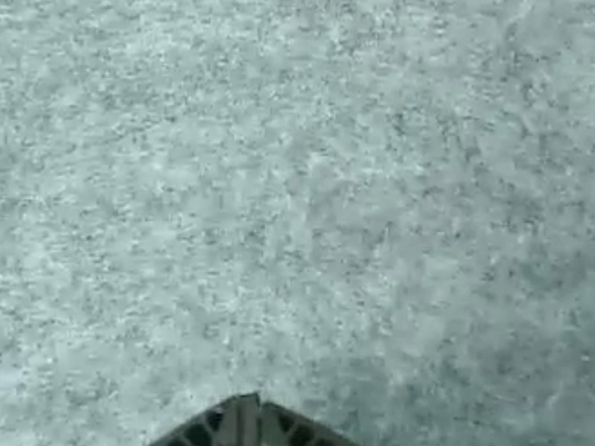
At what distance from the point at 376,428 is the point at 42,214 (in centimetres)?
9.5

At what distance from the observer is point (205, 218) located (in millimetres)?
197

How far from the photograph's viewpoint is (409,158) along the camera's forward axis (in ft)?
0.660

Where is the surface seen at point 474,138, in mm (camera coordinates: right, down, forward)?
(44, -21, 203)

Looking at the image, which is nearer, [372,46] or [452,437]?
[452,437]

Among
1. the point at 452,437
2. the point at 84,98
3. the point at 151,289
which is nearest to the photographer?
the point at 452,437

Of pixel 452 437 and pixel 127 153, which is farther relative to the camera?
pixel 127 153

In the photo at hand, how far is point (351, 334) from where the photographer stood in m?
0.181

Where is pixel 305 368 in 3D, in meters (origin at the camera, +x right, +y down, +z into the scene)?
(0.002, 0.032, 0.178)

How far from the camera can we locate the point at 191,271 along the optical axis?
0.625 feet

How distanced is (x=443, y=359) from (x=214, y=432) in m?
0.072

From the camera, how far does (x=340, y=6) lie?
0.226 metres

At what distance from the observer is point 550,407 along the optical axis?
0.558 ft

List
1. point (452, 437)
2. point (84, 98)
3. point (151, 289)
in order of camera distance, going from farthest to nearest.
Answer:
point (84, 98) > point (151, 289) > point (452, 437)

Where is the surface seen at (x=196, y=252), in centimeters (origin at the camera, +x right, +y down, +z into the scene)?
(-2.4, 0.7, 19.3)

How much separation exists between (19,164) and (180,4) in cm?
6.3

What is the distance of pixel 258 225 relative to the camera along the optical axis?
0.639 ft

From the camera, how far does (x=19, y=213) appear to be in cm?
20.1

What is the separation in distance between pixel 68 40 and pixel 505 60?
116mm

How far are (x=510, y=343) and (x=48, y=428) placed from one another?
0.335 feet

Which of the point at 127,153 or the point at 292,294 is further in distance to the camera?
the point at 127,153

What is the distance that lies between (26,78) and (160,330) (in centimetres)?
8.2

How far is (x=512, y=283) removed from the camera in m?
0.184
